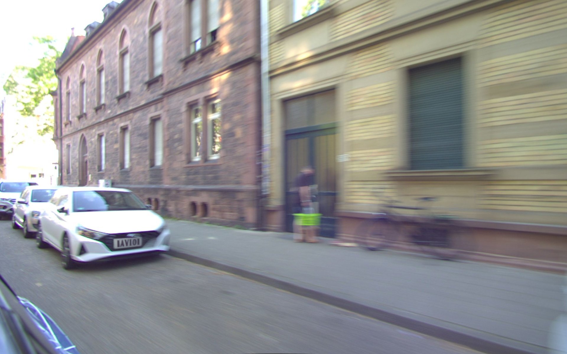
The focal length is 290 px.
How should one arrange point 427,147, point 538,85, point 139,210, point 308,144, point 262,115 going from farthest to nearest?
point 308,144 → point 262,115 → point 139,210 → point 427,147 → point 538,85

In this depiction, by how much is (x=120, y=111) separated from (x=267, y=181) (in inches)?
424

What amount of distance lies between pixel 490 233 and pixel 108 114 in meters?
17.1

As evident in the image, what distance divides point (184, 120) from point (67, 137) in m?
15.7

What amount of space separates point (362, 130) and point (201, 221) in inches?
231

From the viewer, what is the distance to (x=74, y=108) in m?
19.9

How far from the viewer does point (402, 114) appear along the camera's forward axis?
5.59m

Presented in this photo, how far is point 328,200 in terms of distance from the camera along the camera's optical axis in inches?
273

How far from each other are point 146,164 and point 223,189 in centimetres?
573

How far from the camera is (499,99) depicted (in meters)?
4.63

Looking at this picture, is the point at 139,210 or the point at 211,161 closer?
the point at 139,210

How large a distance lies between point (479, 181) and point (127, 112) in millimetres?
14166

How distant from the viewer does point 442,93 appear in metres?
5.34

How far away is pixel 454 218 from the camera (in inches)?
180

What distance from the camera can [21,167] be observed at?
112ft

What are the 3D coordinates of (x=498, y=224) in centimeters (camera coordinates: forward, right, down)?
(452, 336, 72)

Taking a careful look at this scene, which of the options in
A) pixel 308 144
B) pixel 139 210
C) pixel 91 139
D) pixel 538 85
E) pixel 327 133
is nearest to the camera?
pixel 538 85

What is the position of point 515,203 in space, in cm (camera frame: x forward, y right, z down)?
(449, 360, 40)

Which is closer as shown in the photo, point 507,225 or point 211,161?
point 507,225

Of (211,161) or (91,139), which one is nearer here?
(211,161)

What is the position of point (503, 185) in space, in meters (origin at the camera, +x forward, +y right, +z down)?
(4.60, 3.49, 0.14)

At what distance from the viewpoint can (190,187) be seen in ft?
32.5

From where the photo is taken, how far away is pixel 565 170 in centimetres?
412
